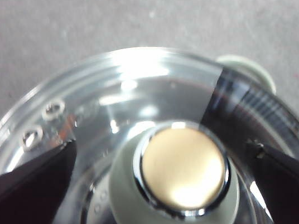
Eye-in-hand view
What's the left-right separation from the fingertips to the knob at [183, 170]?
0.010 meters to the right
